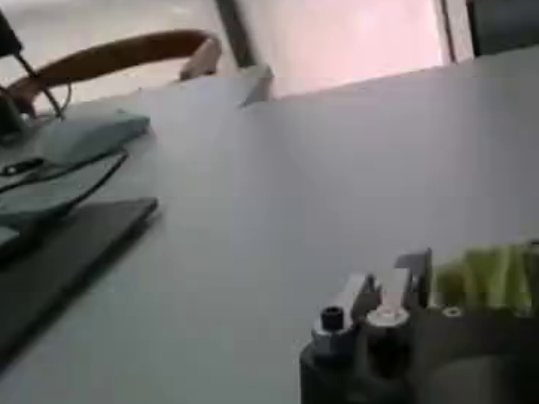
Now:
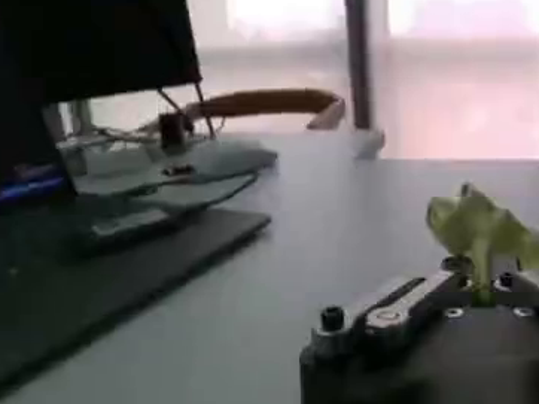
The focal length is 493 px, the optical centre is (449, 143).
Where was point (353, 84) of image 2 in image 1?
[222, 14]
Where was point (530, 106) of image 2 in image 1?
[419, 4]
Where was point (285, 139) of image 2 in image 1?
[153, 98]
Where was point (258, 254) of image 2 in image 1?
[152, 245]
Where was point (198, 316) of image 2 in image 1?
[92, 348]
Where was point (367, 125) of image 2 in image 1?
[250, 61]
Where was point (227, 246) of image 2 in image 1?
[109, 250]
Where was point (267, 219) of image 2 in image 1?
[153, 203]
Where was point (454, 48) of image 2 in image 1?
out of view
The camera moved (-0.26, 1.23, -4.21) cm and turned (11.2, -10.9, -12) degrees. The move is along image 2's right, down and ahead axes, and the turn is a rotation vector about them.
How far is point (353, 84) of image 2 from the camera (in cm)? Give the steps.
Match in image 1: (222, 14)
Lens distortion: small
Without the rotation = (222, 14) rotated by (-11.2, 10.9, 12) degrees = (352, 87)
Shift in y = 87 - 84 = 3 px, too small to triangulate
Estimated depth ~ 183.2 cm
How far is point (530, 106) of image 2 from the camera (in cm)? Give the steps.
Match in image 1: (419, 4)
Lens distortion: small
Without the rotation = (419, 4) rotated by (-11.2, 10.9, 12) degrees = (531, 109)
Shift in y = 109 - 106 = 3 px, too small to triangulate
Estimated depth ~ 176.1 cm
